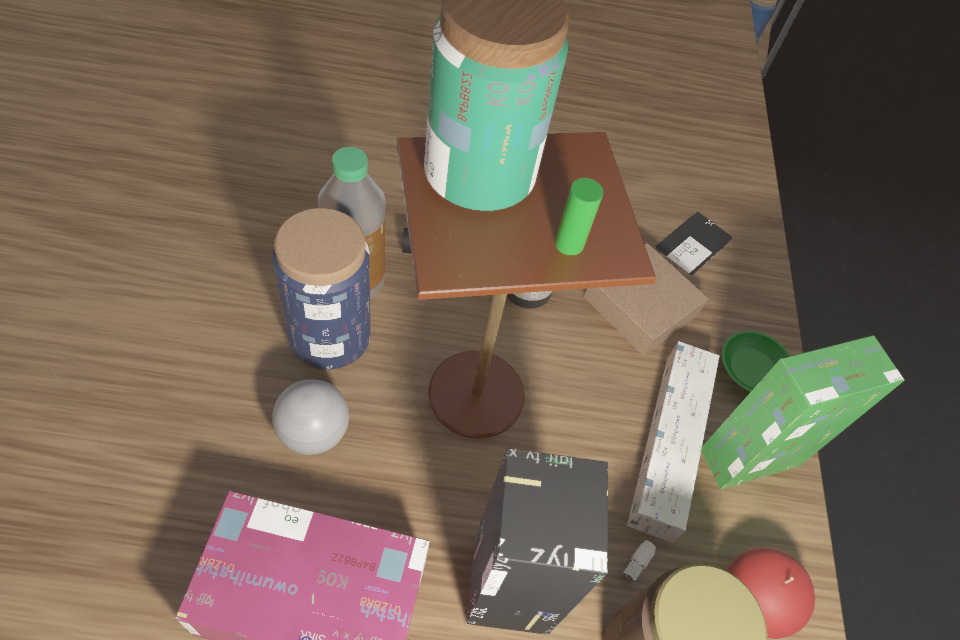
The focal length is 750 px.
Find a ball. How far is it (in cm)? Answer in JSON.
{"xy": [310, 417], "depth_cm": 63.5}
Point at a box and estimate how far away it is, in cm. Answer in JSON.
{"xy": [539, 541], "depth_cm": 46.5}
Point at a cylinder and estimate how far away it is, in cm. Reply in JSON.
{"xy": [578, 216], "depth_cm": 45.3}
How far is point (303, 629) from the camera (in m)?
0.54
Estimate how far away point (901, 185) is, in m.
2.01
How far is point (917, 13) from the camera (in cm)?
248.2
